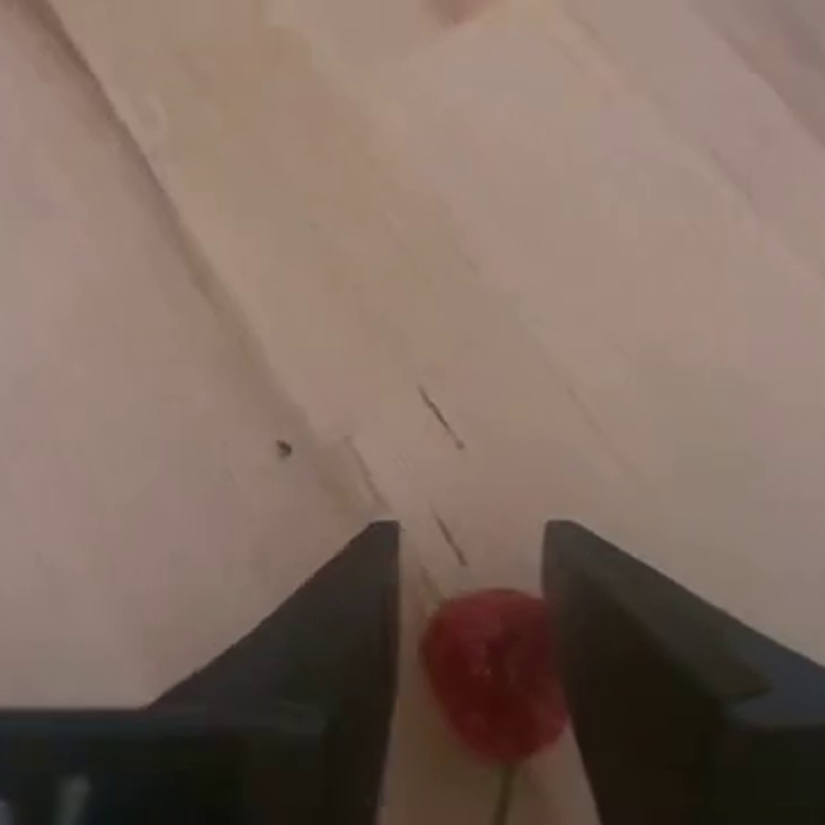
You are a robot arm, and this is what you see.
How far off is the red berry from whoever took this picture? Answer in a sentence.
I'd estimate 10.8 centimetres.
To center the gripper's aim on the red berry, which vertical direction in the camera picture? Answer in a sentence.
I'd say down.
